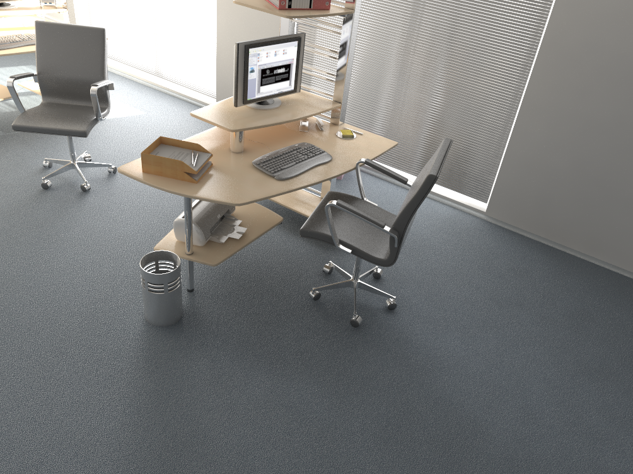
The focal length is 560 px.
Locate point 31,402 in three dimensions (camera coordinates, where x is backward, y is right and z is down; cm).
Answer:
(-259, -132, 77)

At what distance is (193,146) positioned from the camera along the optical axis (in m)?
3.07

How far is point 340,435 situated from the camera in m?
2.62

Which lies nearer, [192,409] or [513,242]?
[192,409]

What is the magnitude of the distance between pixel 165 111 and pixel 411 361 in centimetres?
364

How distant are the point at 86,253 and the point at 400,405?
2.14 m

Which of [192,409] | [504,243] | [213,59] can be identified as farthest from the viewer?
[213,59]

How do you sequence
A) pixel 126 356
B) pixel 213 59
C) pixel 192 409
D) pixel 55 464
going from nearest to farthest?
pixel 55 464
pixel 192 409
pixel 126 356
pixel 213 59

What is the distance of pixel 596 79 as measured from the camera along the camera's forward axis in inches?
140

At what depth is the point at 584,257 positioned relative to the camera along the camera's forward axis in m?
4.06

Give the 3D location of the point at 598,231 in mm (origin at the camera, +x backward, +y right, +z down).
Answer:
(-3954, 1989, -36)

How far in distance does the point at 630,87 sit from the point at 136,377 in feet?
11.0

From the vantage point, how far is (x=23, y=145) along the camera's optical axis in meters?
4.58

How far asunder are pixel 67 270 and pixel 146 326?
0.70 meters

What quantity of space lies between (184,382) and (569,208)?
290 centimetres

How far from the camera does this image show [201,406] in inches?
105

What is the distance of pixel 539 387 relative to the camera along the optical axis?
2997 millimetres

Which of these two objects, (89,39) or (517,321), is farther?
(89,39)

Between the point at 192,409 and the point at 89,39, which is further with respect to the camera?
the point at 89,39

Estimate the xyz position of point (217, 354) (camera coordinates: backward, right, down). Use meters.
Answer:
(-2.95, -0.52, 0.62)

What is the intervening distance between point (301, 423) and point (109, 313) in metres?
1.27

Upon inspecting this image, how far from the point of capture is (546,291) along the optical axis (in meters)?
3.70

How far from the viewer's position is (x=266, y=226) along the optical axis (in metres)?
3.48
